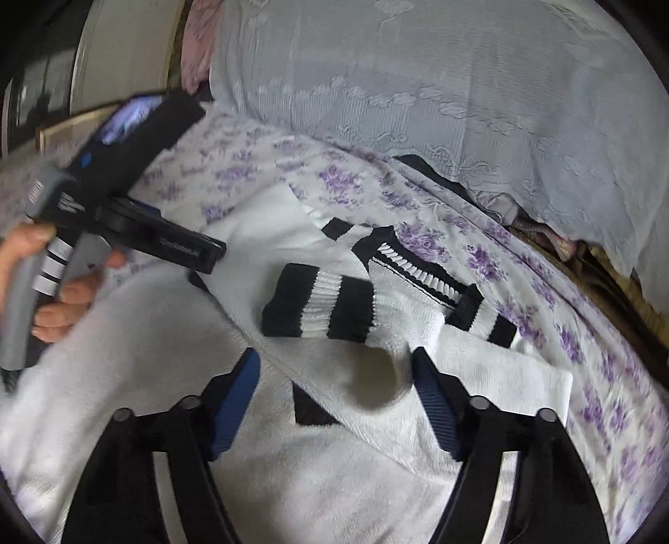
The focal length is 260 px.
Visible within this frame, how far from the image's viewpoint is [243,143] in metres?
0.434

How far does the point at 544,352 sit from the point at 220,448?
30.5 centimetres

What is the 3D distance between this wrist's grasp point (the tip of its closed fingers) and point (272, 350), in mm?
44

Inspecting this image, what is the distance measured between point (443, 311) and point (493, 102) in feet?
1.536

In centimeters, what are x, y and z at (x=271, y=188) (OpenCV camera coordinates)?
(-7.8, -11.5, 28.7)

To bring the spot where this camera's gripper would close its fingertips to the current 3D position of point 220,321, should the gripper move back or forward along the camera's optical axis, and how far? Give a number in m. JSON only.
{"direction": "forward", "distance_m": 0.032}

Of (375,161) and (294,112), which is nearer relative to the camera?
(375,161)

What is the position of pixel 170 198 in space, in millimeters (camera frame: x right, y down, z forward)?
(-194, -101, 244)

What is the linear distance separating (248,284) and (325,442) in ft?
0.388

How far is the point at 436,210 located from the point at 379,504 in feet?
1.192

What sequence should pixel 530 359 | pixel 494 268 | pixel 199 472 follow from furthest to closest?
pixel 494 268 > pixel 530 359 > pixel 199 472

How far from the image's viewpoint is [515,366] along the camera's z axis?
0.176 metres

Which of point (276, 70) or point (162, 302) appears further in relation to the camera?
point (276, 70)

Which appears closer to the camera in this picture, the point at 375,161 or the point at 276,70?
the point at 375,161

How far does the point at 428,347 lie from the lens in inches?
6.74

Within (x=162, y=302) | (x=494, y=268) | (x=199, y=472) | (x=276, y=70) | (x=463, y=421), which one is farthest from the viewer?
(x=276, y=70)

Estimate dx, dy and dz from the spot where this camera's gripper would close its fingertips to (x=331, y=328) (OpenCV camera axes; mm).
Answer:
(-4, -11, 20)

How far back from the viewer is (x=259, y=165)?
0.361 meters

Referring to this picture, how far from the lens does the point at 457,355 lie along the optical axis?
0.172m

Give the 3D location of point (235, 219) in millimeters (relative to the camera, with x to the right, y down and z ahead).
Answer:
(-98, -64, 231)

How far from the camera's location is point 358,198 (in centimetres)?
35.6

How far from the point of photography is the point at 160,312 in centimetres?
15.1

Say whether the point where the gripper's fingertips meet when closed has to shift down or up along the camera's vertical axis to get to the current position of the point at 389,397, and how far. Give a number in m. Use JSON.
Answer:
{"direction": "down", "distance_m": 0.022}

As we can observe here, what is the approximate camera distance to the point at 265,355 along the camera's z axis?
0.149 meters

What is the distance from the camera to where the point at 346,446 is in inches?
4.68

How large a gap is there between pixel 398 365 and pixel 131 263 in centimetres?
22.2

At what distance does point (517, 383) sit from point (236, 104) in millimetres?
1022
